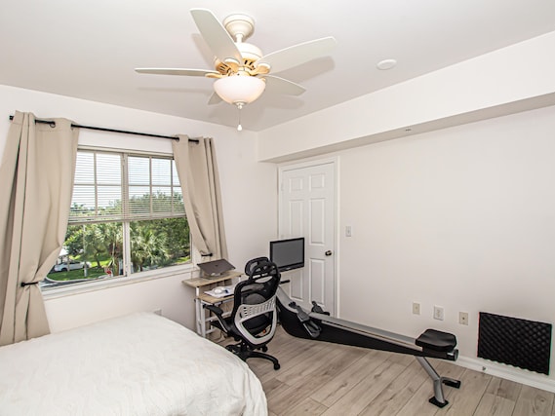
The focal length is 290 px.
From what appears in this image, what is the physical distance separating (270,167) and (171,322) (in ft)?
8.57

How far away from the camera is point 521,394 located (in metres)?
2.32

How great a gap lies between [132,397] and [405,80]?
9.77 feet

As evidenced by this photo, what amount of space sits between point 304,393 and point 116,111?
3.17 meters

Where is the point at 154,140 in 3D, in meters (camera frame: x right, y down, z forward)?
(-1.38, -0.75, 3.23)

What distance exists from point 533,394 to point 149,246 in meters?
3.65

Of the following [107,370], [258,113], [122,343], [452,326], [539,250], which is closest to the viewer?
[107,370]

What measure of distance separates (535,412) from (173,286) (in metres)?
3.25

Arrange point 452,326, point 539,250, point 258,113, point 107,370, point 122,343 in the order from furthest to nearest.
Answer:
point 258,113, point 452,326, point 539,250, point 122,343, point 107,370

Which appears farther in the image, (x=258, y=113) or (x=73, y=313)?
(x=258, y=113)

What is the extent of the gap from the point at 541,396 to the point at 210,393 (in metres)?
2.48

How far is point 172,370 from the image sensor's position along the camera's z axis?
5.50ft

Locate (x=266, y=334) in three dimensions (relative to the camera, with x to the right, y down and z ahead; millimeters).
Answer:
(-99, 1132, 2623)

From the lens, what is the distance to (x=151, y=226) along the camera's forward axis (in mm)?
3274

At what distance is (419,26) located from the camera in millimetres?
1829

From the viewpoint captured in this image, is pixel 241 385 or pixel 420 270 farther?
pixel 420 270

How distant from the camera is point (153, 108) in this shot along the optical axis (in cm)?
311

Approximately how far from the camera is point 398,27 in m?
1.83

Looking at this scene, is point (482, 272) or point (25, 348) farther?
point (482, 272)

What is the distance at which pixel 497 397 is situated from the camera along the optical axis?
229 centimetres

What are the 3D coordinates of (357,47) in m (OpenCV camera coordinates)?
(0.54, -1.10, 2.03)

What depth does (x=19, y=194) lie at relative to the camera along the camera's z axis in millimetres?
2345

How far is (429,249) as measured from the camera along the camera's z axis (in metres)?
2.93
